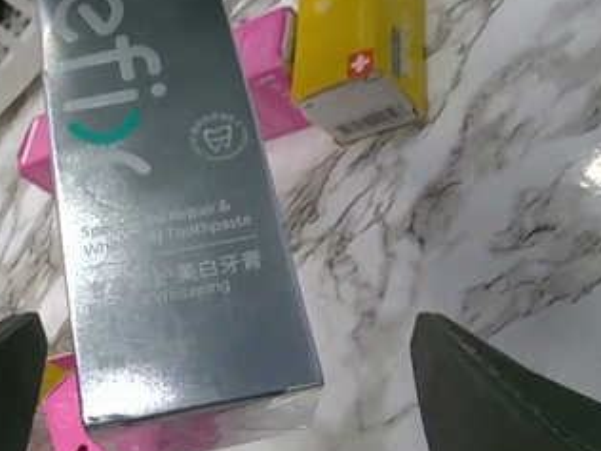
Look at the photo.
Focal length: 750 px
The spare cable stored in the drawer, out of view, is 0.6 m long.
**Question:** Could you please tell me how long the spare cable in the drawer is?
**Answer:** 0.6 m

**Question:** Judging by depth only, is the surface at (x=310, y=27) nearer to the viewer than the surface at (x=242, y=168)? Answer in JSON.
**Answer:** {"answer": false}

**Question:** How far from the camera would you say the long silver-grey toothpaste carton located at (x=160, y=155) is, in centimetres? Answer in JSON.
**Answer:** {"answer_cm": 14.9}

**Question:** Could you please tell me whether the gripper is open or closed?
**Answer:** The gripper is open, with its two dark fingers well apart.

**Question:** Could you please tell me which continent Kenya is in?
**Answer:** Kenya is in Africa.

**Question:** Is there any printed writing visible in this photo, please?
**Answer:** Yes, there is.

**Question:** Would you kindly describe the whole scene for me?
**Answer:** A long grey toothpaste box with a glossy surface lies over some pink and yellow packages on a white surface with grey-brown marble veining. A yellow box with a small white cross on a red square is near the top. Dark gripper fingers reach in from the lower left and lower right.

